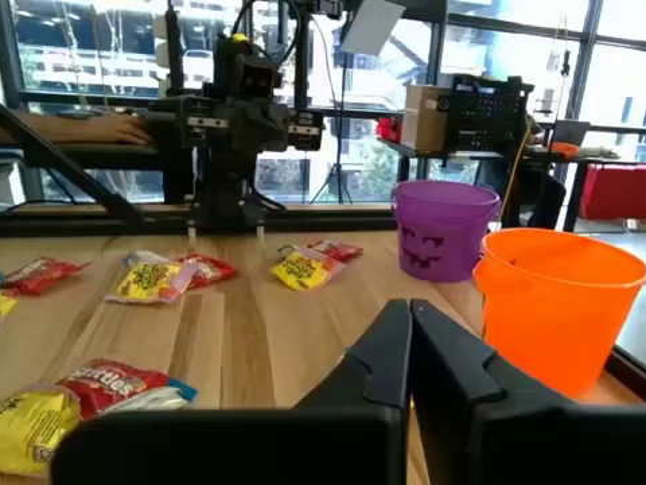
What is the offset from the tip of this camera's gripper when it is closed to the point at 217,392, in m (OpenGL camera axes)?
(-0.109, -0.106, -0.266)

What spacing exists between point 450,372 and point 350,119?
12.208 feet

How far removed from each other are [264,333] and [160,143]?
0.843m

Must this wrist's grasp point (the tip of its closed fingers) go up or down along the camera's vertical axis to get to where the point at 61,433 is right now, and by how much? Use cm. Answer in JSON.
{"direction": "down", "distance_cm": 10.5}

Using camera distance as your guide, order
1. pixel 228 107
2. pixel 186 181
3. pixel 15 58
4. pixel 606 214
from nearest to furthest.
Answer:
1. pixel 228 107
2. pixel 186 181
3. pixel 15 58
4. pixel 606 214

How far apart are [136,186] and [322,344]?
1062 millimetres

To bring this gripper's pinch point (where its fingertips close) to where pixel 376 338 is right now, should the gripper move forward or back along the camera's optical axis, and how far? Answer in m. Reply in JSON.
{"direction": "back", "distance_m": 0.026}

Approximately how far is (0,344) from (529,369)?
1.575 feet

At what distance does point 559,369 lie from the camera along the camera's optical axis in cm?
35.5

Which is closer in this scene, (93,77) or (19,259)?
(19,259)

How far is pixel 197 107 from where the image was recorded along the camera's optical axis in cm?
54.4

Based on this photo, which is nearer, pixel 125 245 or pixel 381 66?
pixel 125 245

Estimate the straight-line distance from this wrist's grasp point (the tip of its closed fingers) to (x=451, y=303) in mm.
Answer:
449

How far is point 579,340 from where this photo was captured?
337mm

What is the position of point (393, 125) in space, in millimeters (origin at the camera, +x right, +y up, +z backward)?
(437, 709, -2638)

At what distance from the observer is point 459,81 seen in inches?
85.16

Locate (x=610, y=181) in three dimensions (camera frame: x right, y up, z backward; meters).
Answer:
(2.446, 0.522, -3.462)

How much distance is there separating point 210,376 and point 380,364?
1.155 feet

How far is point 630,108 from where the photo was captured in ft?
12.889

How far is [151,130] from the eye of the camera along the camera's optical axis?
1.170 m

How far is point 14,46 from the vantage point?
3085 millimetres

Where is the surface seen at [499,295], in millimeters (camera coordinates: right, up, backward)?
(154, -46, -365)

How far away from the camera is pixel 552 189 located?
290.1cm

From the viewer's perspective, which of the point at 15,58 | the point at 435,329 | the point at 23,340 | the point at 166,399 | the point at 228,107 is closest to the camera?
the point at 435,329

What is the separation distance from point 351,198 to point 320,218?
3.124 meters

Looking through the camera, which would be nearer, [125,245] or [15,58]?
[125,245]

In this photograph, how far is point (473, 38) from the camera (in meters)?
3.586
